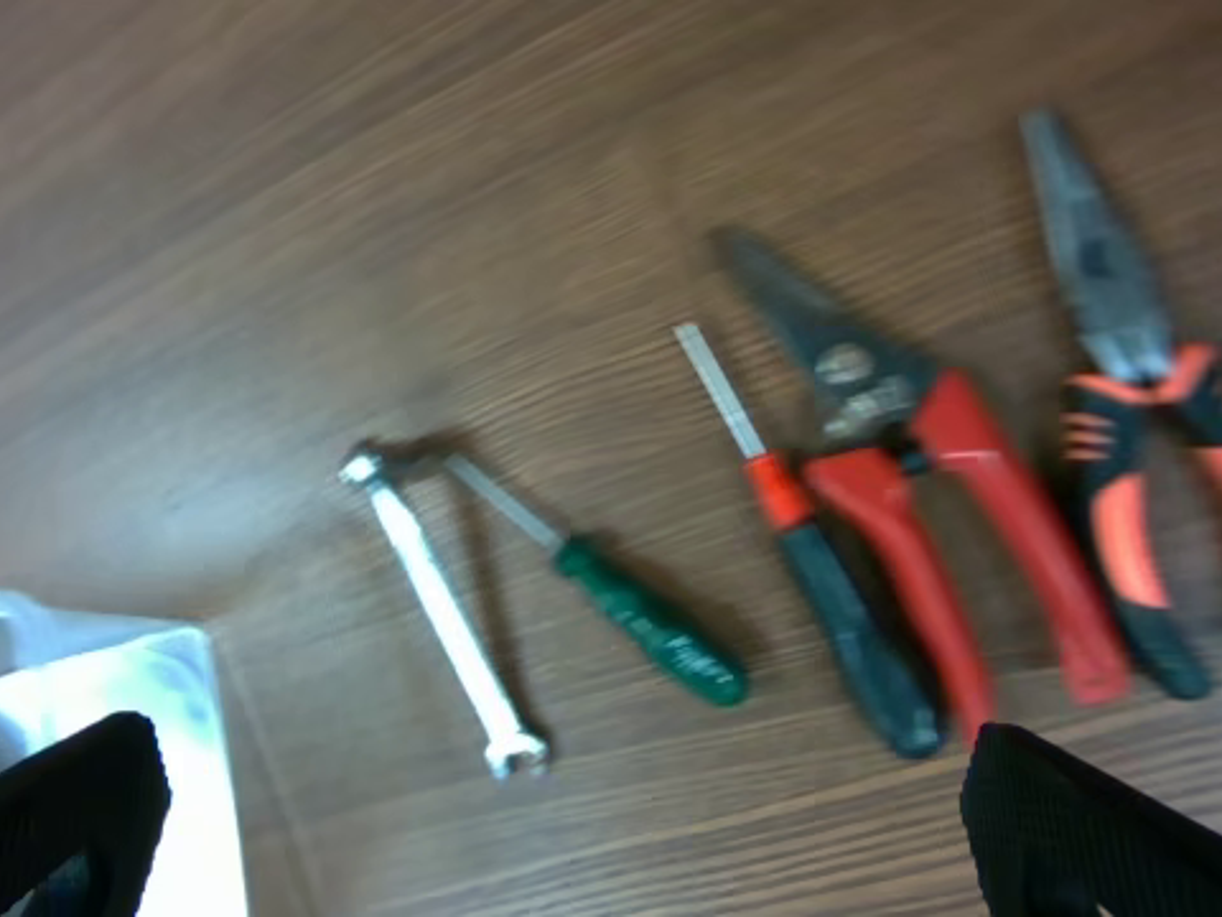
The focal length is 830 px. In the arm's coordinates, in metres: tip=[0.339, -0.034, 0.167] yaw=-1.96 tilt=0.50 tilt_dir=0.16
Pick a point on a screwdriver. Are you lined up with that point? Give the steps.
Screwdriver: at (647, 615)
Spot straight below the gripper: (718, 563)
Error right in the picture: about -0.021 m
Error up in the picture: about -0.015 m
Picture right, in the arm's axes = (cos(yaw), sin(yaw)) = (cos(-1.96), sin(-1.96)) = (-0.379, -0.925)
Picture up, in the arm's axes = (-sin(yaw), cos(yaw)) = (0.925, -0.379)
Move = error right * picture right + error up * picture up = -0.021 * (-0.379, -0.925) + (-0.015) * (0.925, -0.379) = (-0.006, 0.025) m
Goal = tip + move = (0.339, -0.034) + (-0.006, 0.025) = (0.333, -0.009) m
Length of the move = sqrt((-0.006)^2 + 0.025^2) = 0.026 m
Lined up (within 0.02 m)? 0.026 >= 0.02, so no
